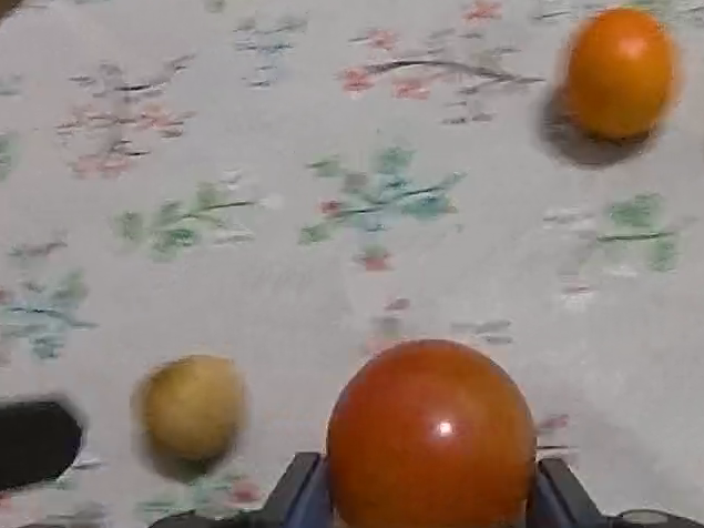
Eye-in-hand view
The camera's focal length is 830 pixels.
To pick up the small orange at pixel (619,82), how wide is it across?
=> 2.8 cm
